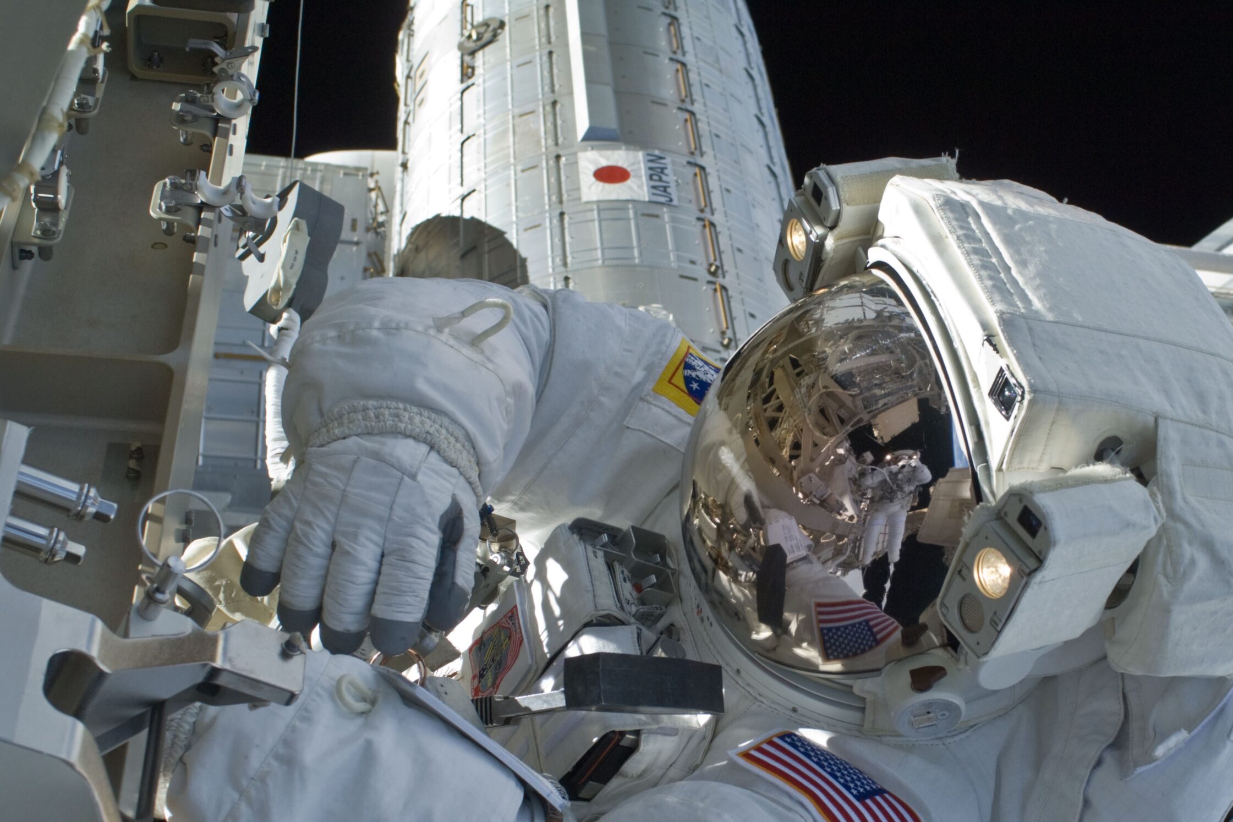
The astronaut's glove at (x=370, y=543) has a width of 16 centimeters.
